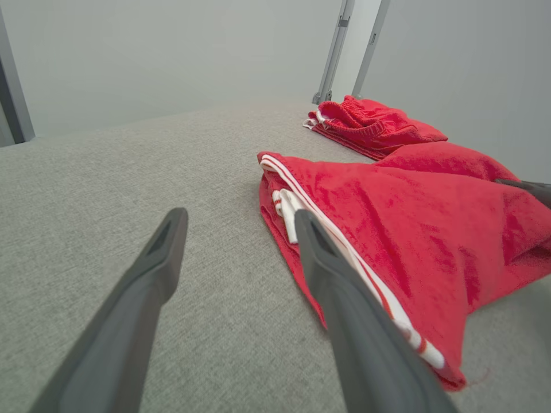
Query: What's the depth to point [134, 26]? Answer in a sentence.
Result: Measured from the camera, point [134, 26] is 528 millimeters away.
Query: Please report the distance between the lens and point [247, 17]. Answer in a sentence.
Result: Point [247, 17] sits 712 millimeters from the camera.
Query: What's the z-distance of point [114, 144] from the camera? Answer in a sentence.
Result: Point [114, 144] has a depth from the camera of 265 millimeters.
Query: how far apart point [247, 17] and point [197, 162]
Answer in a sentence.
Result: The segment joining point [247, 17] and point [197, 162] has a length of 640 millimeters.
